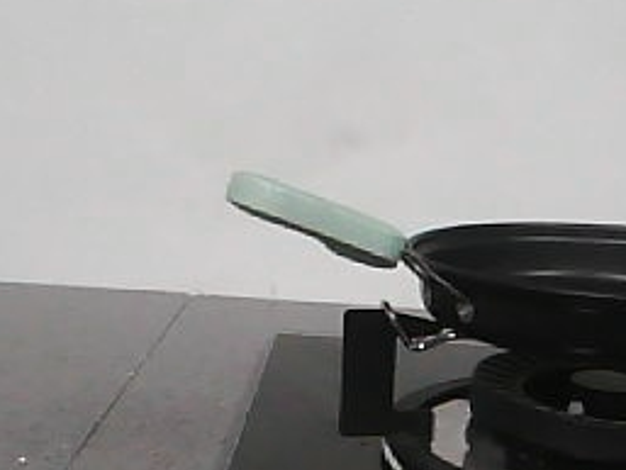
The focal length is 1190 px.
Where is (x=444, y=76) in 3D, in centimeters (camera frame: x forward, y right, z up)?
(72.4, 7.9, 9.5)

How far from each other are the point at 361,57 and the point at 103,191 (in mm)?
177

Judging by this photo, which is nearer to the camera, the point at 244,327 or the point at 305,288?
the point at 244,327

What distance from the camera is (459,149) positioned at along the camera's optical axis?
732mm

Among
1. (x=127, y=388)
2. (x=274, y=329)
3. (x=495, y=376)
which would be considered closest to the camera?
(x=495, y=376)

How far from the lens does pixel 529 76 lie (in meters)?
0.720

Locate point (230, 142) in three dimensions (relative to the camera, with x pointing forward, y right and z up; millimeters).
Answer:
(741, -49, 56)

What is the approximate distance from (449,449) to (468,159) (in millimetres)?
314

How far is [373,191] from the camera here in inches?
29.21

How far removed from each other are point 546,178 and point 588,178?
2.6cm

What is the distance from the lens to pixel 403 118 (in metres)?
0.731

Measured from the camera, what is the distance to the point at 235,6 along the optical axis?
0.723m

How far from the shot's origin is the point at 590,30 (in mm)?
711

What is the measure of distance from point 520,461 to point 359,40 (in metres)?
0.356

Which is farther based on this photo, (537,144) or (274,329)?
(537,144)

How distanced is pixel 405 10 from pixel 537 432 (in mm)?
355

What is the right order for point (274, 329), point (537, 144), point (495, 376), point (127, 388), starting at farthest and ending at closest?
point (537, 144), point (274, 329), point (127, 388), point (495, 376)

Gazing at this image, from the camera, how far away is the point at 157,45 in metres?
0.731

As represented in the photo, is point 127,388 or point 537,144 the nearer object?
point 127,388

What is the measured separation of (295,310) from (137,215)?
0.114 m

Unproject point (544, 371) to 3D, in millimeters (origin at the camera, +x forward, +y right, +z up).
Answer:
(461, 91, -53)

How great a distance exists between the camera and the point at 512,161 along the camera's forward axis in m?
0.732

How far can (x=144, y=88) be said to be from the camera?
2.419 ft
